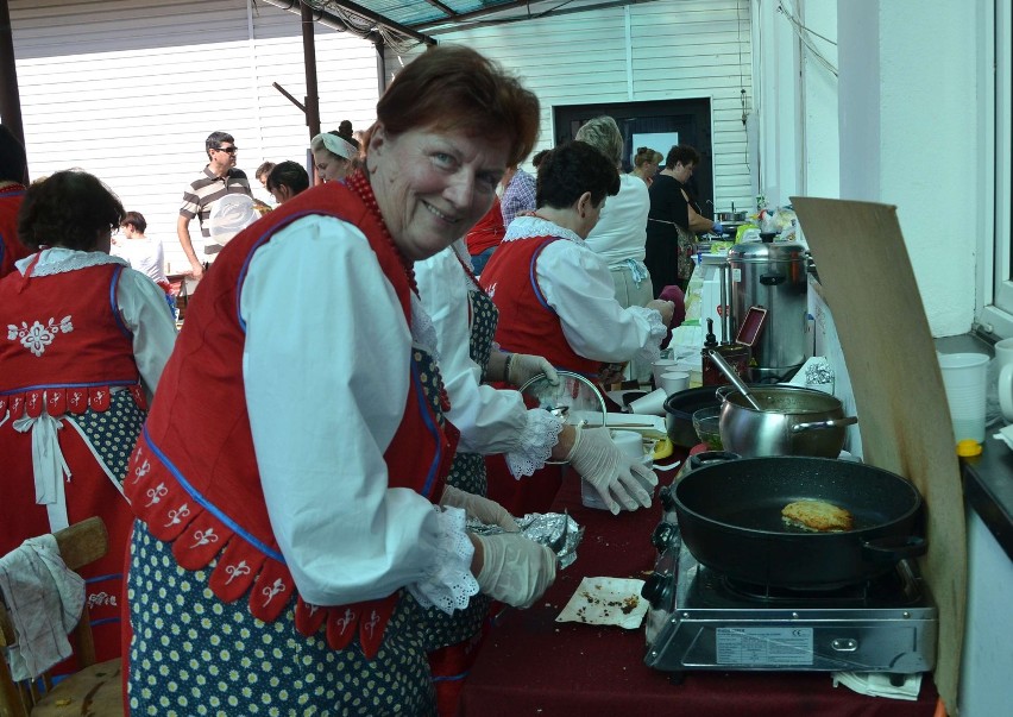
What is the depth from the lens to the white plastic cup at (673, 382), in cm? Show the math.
Opposite edges: (660, 383), (689, 383)
Actual size across the line of sight ≈ 10.2 cm
Size in pixels = 689 - 660 = 29 px
Focal length ≈ 950 px
Distance from the camera = focal length · actual size / size in pixels = 950 · 10.2 / 29 = 334.1 cm
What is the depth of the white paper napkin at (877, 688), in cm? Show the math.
Opposite edges: (832, 685), (921, 687)
Actual size across the line of sight ≈ 13.5 cm
Size in pixels = √((921 - 832)² + (687 - 685)²) = 89 px
Distance from the camera = focal length · actual size / size in pixels = 950 · 13.5 / 89 = 144.1 cm
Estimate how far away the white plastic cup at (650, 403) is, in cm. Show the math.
Opposite edges: (630, 403), (664, 403)
Actual size across the line of sight ≈ 11.9 cm
Size in pixels = 664 - 630 = 34 px
Distance from the camera = focal length · actual size / size in pixels = 950 · 11.9 / 34 = 332.5 cm
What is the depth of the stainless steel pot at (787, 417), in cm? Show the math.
Opposite edges: (719, 421), (856, 422)
Actual size across the line of sight ≈ 28.9 cm
Size in pixels = √((856 - 719)² + (422 - 421)²) = 137 px
Distance from the camera = focal length · actual size / size in pixels = 950 · 28.9 / 137 = 200.4 cm
